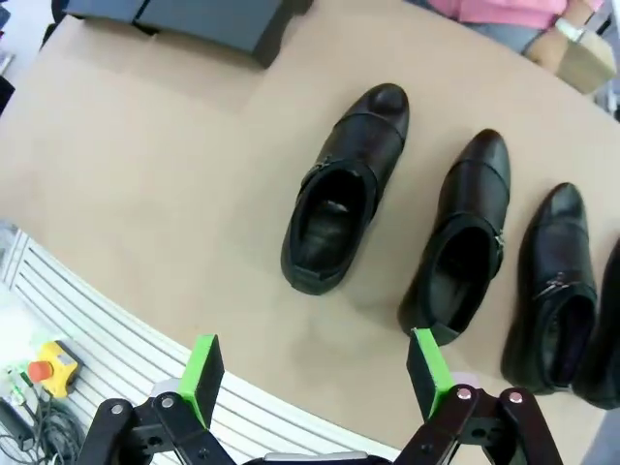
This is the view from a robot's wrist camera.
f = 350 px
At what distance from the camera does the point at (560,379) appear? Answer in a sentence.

Measured from the camera, the point at (560,379) is 29.2 centimeters away.

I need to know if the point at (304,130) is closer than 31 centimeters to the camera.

no

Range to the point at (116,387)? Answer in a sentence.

The estimated depth of the point at (116,387) from the camera is 52.6 centimeters.

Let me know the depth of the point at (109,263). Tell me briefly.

The point at (109,263) sits 41.7 centimeters from the camera.

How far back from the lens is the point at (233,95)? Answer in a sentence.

The distance between the camera and the point at (233,95) comes out to 44.3 centimeters.

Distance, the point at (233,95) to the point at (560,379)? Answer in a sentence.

As the crow flies, the point at (233,95) to the point at (560,379) is 53.3 centimeters.

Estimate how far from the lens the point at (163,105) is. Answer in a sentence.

The range from the camera to the point at (163,105) is 44.8 centimeters.

